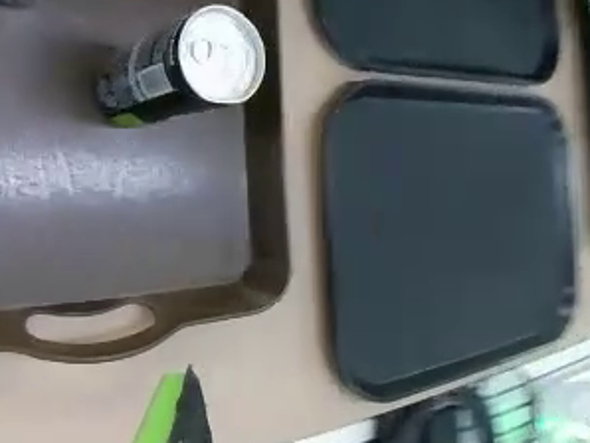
Prompt: What depth does the camera see the spot at [373, 293] at?
Response: 58.0 cm

Prompt: Range to the spot at [181, 76]?
Response: 34.7 cm

Prompt: Pick the nearer of the spot at [111, 285] and the spot at [505, 74].
Response: The spot at [111, 285]

Prompt: Find the depth of the spot at [169, 204].
Response: 47.0 cm

